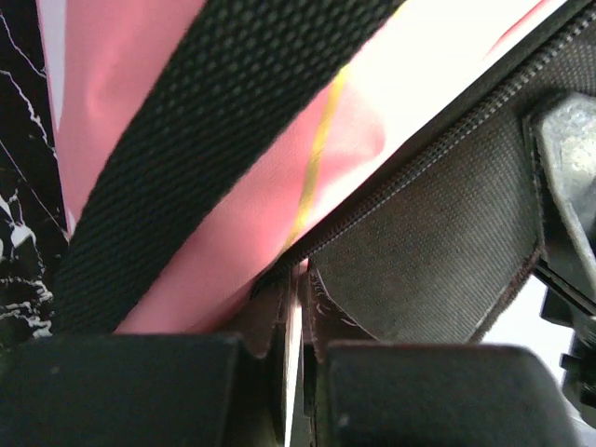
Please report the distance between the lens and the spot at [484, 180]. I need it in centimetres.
11.3 cm
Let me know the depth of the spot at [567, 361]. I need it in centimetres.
24.7 cm
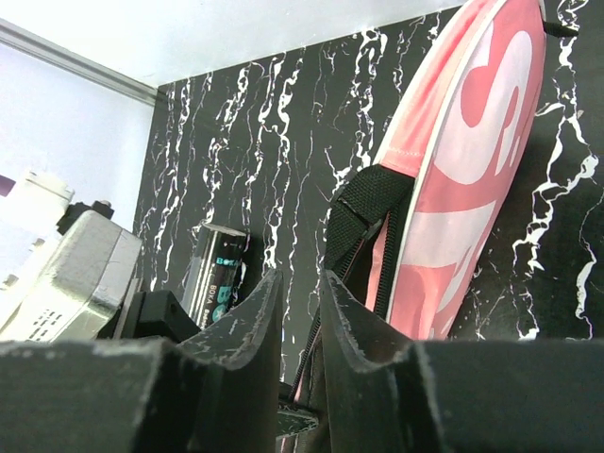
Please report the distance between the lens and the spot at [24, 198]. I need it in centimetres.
13.8 cm
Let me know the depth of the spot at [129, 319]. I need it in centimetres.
16.8 cm
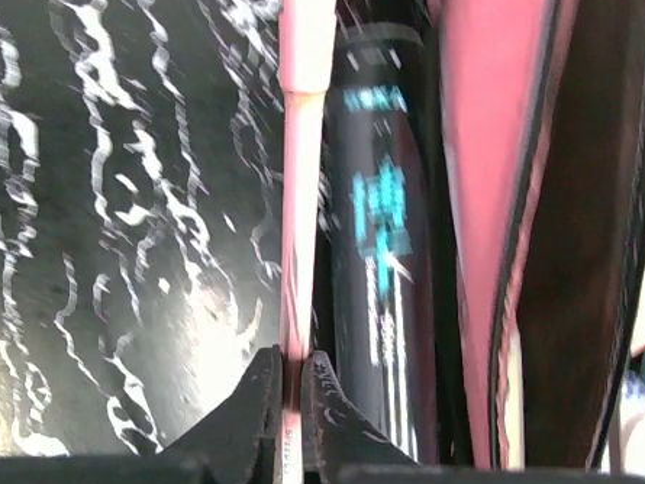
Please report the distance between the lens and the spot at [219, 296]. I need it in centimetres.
37.0 cm
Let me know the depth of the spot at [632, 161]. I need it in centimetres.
27.4 cm
